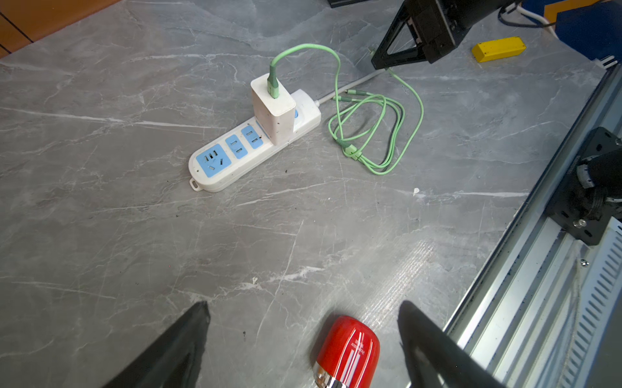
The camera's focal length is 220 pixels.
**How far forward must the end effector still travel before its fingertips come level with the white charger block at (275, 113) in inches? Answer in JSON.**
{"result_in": 7.3}

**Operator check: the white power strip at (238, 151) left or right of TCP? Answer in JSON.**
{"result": "left"}

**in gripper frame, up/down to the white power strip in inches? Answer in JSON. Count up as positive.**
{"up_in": 0.1}

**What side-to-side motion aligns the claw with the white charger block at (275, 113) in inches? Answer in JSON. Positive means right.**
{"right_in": -1.2}

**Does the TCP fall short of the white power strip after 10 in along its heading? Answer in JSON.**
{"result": false}

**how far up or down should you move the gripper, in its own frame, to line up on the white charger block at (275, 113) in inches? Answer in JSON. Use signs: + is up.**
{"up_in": 2.0}

